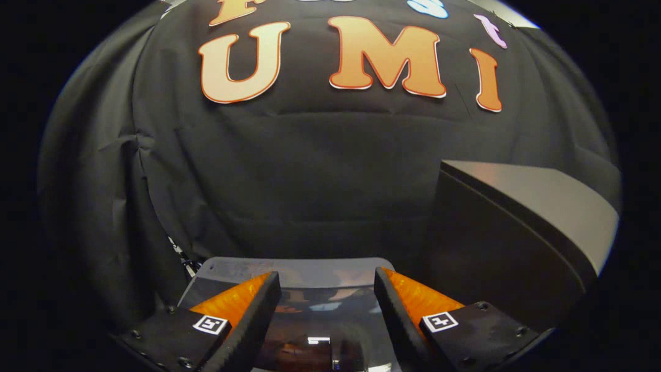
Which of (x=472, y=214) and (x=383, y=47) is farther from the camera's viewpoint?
(x=383, y=47)

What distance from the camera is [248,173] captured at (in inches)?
24.30

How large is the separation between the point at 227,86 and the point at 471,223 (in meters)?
0.70

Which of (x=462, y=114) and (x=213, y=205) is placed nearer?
(x=462, y=114)

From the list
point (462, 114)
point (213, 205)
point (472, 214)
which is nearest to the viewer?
point (472, 214)

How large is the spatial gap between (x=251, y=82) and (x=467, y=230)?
0.65m

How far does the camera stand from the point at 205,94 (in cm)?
50.6

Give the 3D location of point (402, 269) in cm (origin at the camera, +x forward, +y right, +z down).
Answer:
(78.4, 32.0, 41.9)

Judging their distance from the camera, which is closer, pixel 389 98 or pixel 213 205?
pixel 389 98

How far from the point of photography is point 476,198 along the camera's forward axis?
0.616 ft

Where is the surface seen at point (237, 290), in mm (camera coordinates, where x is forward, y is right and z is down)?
(105, -61, 78)

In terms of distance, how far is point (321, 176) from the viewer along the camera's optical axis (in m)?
0.61

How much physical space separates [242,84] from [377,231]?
0.72 meters

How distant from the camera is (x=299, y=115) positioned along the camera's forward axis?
21.30 inches

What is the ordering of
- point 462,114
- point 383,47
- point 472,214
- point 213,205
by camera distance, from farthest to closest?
point 213,205, point 462,114, point 383,47, point 472,214

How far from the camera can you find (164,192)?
0.58m

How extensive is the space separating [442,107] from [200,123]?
2.607 ft

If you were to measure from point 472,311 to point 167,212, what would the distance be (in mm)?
890

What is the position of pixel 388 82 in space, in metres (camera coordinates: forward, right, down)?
(0.499, 0.167, -0.347)

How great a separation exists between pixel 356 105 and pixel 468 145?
422 mm

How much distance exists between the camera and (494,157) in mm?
589

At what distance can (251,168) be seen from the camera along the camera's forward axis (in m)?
0.61

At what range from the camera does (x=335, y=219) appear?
2.199ft
